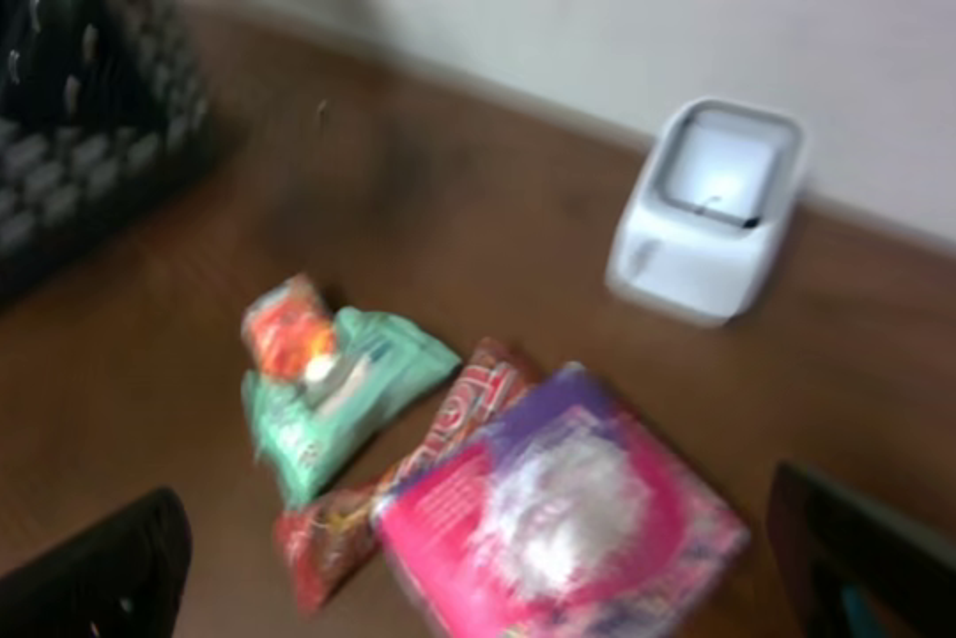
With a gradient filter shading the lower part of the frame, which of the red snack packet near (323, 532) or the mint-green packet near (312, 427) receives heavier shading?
the red snack packet
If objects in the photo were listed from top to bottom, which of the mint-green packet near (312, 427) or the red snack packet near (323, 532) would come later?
the red snack packet
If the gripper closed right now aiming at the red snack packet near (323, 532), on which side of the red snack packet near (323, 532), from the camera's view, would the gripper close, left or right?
right
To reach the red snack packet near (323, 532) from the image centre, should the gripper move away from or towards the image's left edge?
towards
